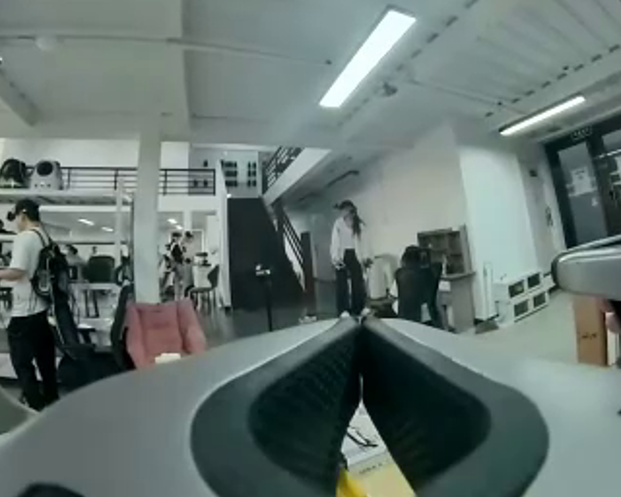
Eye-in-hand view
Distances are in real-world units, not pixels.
The vector from the spot at pixel column 173, row 22 to the spot at pixel column 352, row 33 has a length of one hundred thirty-three centimetres.
The vector from the spot at pixel column 317, row 10 to the spot at pixel column 447, row 78 has a length of one hundred seventy centimetres.
The vector from the spot at pixel column 540, row 226 to the spot at pixel column 517, row 193 has a length of eighty-one centimetres.
In camera coordinates, the spot at pixel column 317, row 10 has a depth of one hundred sixty-three centimetres.
The z-distance from the camera to the spot at pixel column 165, row 43 is one hundred sixty-two centimetres.
Out of the spot at pixel column 540, row 226 and the spot at pixel column 352, row 33, the one further from the camera is the spot at pixel column 540, row 226.
